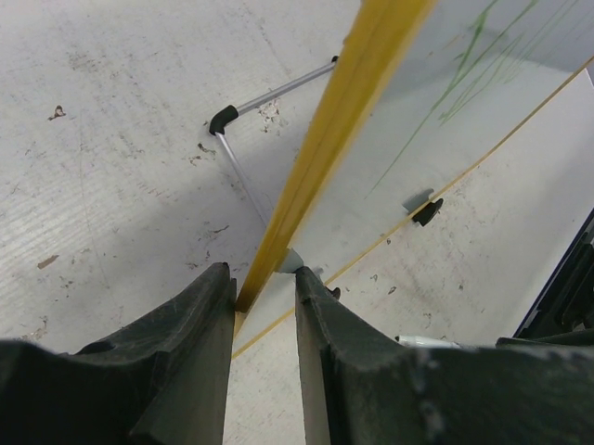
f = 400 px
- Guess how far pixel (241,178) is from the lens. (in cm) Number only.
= 30.3
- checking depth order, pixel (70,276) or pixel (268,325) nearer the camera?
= pixel (70,276)
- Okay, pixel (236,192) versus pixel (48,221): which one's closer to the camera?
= pixel (48,221)
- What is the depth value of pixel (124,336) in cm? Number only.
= 7.9
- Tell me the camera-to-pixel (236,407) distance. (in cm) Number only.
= 28.4
